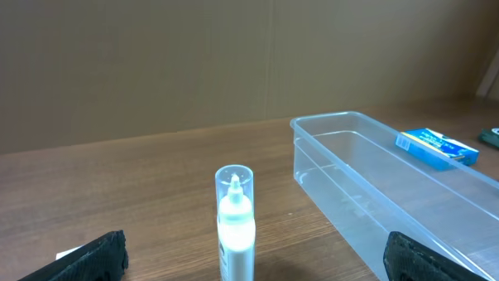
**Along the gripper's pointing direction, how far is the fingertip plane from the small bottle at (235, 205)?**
7.8 centimetres

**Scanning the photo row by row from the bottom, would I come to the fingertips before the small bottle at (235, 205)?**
Yes

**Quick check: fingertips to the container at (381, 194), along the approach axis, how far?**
13.3 centimetres

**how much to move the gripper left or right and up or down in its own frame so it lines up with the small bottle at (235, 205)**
Left 1.4 centimetres, down 4.3 centimetres

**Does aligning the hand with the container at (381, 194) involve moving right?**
Yes

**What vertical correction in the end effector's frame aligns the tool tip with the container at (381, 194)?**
Down 7.3 centimetres

